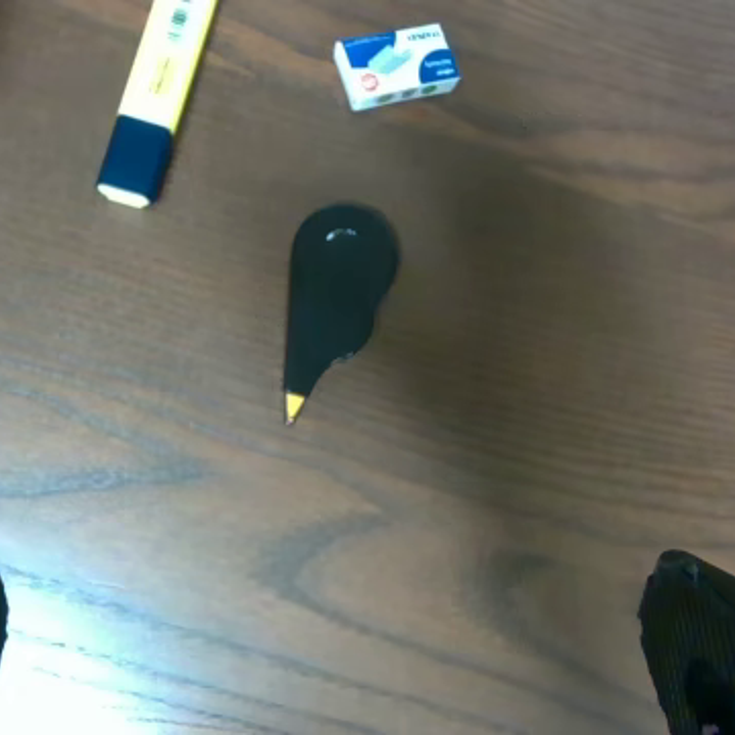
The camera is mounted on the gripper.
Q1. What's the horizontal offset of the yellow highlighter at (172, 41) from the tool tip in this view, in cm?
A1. left by 6.4

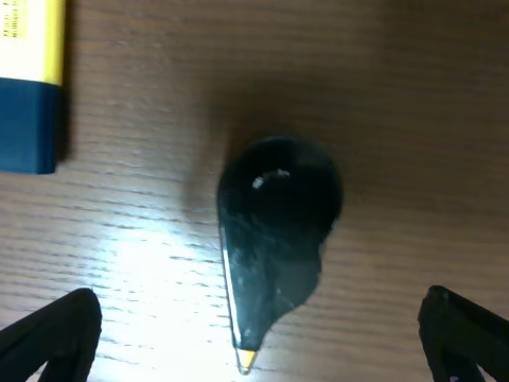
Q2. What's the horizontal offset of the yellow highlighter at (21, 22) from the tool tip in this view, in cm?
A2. left by 7.8

